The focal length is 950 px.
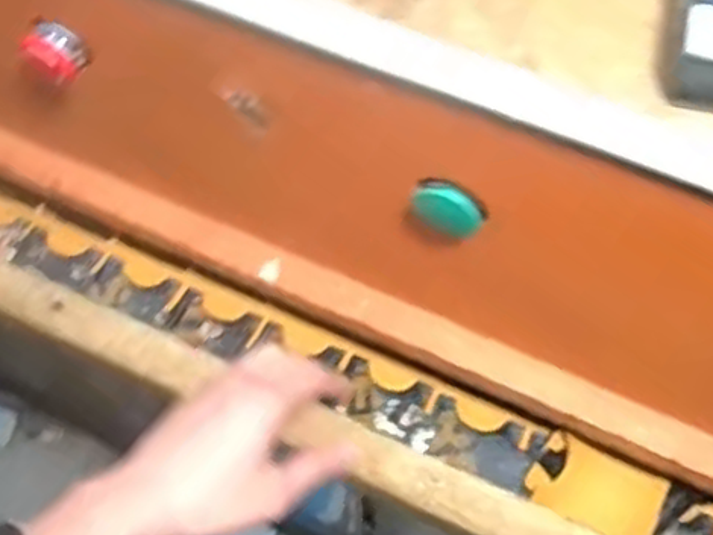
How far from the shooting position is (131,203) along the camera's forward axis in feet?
2.35

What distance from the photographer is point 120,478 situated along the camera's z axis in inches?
21.36

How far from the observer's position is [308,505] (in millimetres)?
1595

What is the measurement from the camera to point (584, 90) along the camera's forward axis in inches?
16.99

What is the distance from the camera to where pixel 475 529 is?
2.112 ft

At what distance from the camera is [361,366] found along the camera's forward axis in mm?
727

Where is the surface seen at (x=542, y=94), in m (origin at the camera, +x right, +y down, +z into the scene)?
(0.087, -0.081, 0.432)

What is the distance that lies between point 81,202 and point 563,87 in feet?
1.39

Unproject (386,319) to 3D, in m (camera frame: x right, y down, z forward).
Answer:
(0.021, 0.034, 0.674)

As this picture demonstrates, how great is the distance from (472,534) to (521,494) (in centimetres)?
4.8

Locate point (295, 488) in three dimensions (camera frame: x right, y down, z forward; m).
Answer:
(-0.036, 0.130, 0.590)

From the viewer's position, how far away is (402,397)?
0.71 meters

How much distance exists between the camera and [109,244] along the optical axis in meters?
0.77

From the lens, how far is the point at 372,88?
26.47 inches
